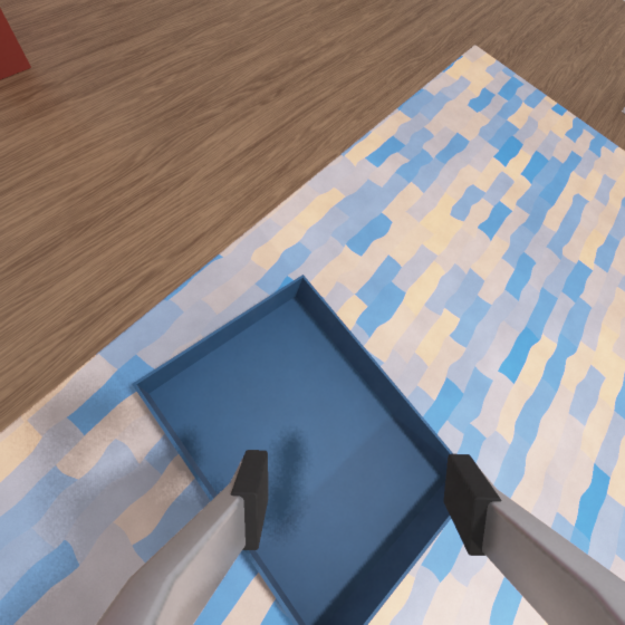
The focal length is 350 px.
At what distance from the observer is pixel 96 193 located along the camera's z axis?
4.058ft

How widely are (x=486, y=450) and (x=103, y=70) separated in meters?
1.91

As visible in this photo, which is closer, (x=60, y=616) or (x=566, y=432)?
(x=60, y=616)

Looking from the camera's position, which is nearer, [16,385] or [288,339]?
[288,339]

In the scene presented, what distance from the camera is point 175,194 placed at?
4.273 ft

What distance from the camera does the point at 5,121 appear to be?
127.1 cm

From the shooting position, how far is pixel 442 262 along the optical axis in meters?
0.42

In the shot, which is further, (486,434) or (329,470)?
(486,434)

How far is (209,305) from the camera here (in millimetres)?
341

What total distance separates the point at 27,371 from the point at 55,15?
159.3 cm

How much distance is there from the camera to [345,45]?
1872mm

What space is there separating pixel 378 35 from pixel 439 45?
38.5 centimetres

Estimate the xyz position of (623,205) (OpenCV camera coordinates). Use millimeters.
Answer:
(481, -165, 537)

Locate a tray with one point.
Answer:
(319, 446)

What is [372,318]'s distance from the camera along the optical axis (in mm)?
372

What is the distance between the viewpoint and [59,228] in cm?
116.1

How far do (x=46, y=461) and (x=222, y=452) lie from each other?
0.431ft

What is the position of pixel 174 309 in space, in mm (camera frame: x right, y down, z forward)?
(-132, -3, 332)
